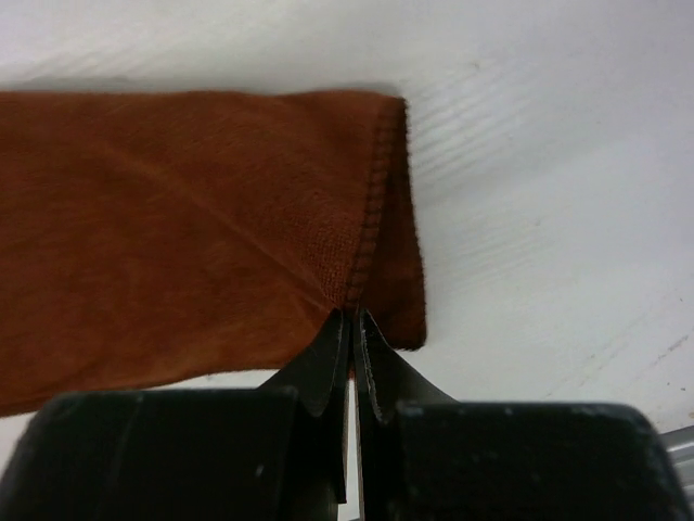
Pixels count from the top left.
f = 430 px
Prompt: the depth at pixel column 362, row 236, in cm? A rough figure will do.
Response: The distance from the camera to pixel column 362, row 236 is 16 cm.

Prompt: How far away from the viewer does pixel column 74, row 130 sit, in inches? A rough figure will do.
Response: The range from the camera to pixel column 74, row 130 is 6 in.

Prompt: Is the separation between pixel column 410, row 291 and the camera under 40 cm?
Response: yes

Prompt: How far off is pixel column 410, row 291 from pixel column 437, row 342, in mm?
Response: The vector from pixel column 437, row 342 to pixel column 410, row 291 has a length of 42 mm.

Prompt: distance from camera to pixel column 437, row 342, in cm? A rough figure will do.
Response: Measured from the camera, pixel column 437, row 342 is 22 cm away.

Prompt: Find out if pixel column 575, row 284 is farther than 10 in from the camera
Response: no

